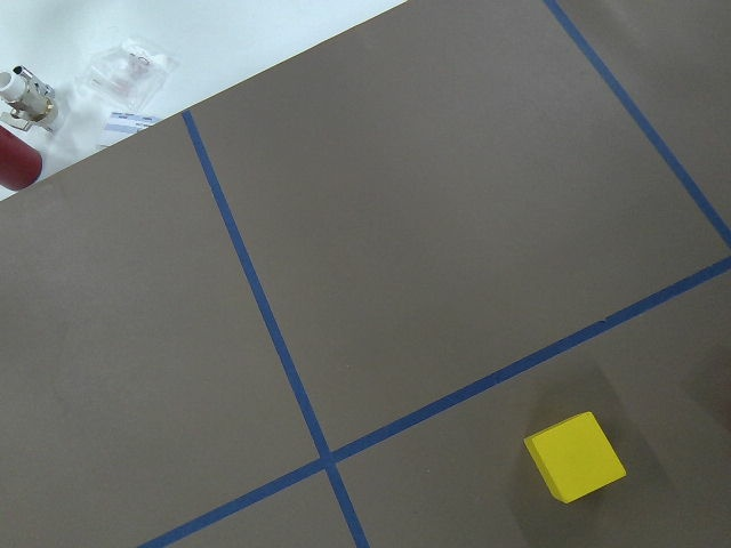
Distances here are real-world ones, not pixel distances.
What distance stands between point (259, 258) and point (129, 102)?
1.190 ft

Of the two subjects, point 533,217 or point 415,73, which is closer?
point 533,217

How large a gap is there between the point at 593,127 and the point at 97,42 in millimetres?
677

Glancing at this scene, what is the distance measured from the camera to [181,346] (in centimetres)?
51.3

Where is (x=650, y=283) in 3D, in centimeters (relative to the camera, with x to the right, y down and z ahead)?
(25.2, 0.7, 46.7)

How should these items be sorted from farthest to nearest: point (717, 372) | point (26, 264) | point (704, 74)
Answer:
point (26, 264) → point (704, 74) → point (717, 372)

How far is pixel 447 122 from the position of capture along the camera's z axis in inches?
21.22

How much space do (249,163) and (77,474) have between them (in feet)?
1.127

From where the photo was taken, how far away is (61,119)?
72.5 cm

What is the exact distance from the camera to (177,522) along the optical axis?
46.9 centimetres

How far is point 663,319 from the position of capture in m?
0.458

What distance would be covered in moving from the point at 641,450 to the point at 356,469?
0.774 ft

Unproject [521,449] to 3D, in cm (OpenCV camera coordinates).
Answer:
(13.1, 14.5, 44.5)

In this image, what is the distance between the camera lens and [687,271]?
0.466 m

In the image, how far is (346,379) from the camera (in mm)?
482

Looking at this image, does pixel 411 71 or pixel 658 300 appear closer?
pixel 658 300

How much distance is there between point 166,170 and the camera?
571 mm

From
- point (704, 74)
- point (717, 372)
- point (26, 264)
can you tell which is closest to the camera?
point (717, 372)

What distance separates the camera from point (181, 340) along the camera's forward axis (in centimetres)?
51.5

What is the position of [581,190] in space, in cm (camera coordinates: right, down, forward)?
(20.4, -8.1, 50.0)

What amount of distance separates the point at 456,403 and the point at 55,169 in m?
0.603

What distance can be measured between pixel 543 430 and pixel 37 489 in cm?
46.1

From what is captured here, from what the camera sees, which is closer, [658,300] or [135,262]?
[658,300]
